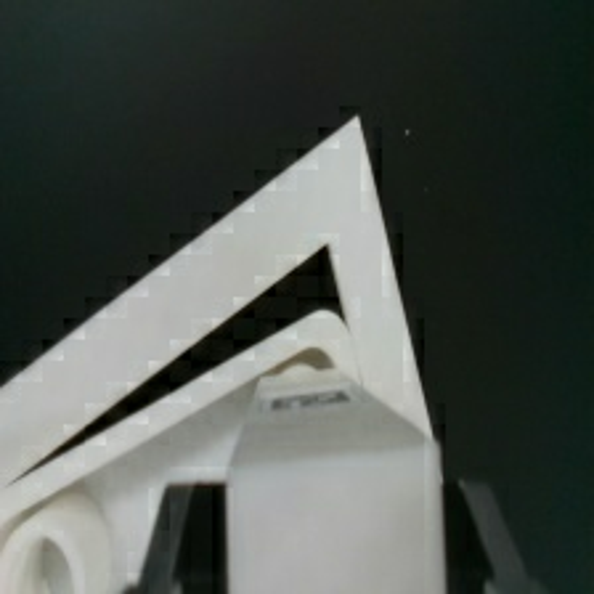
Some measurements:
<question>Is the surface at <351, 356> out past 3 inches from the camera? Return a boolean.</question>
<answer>True</answer>
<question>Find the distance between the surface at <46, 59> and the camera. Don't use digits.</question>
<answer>Seven inches.</answer>
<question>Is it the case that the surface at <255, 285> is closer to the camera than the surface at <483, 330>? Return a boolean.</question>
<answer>True</answer>
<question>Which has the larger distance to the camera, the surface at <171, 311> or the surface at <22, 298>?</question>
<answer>The surface at <22, 298>.</answer>
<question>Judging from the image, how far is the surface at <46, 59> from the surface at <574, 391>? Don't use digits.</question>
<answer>Ten inches.</answer>
